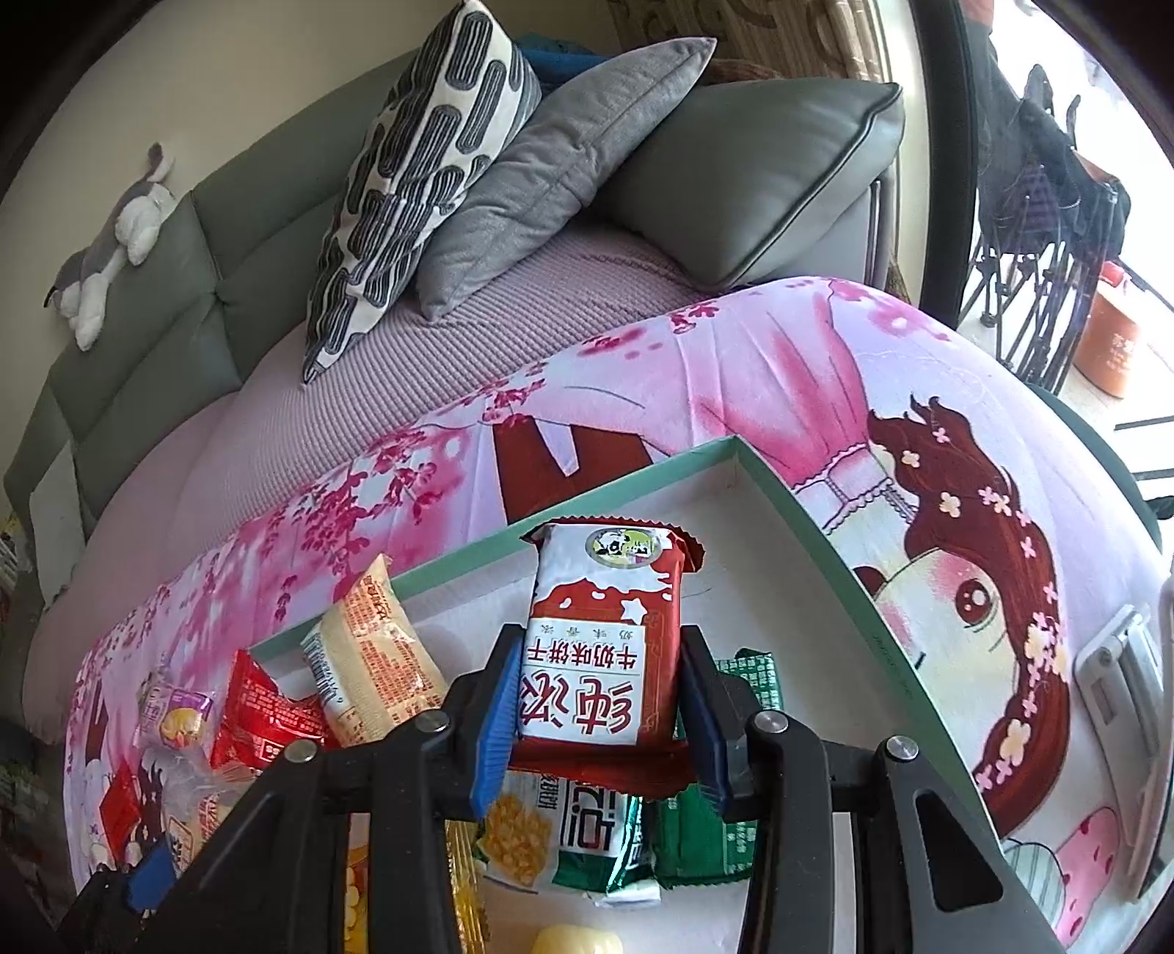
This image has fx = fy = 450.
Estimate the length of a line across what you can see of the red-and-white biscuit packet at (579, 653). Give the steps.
Real span ~ 3.7 cm
Edges: (523, 649), (677, 660)
Apparent span = sqrt((677 - 523)**2 + (660 - 649)**2) = 154 px
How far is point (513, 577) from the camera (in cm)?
20.4
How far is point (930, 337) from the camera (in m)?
0.230
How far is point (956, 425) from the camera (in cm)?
18.4
